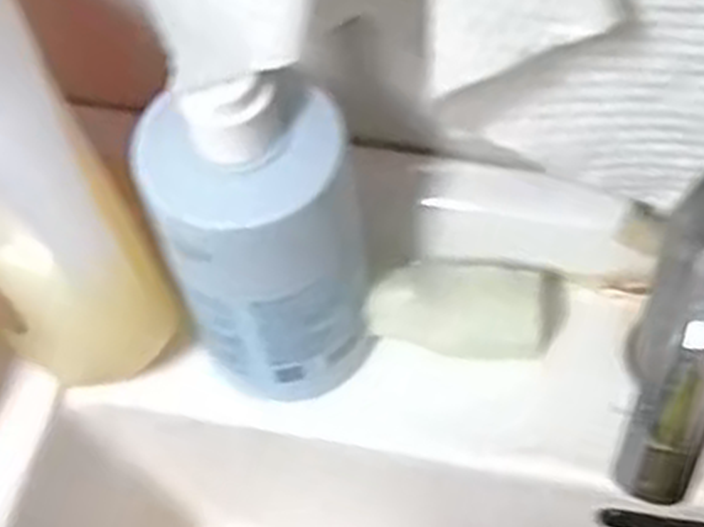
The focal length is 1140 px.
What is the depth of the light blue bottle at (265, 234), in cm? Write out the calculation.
Opposite edges: (226, 83), (288, 401)
Real span ≈ 12.3 cm
Span in pixels = sqrt((288 - 226)^2 + (401 - 83)^2) = 324 px
Depth = focal length * real span / span in pixels = 1140 * 12.3 / 324 = 43.3 cm
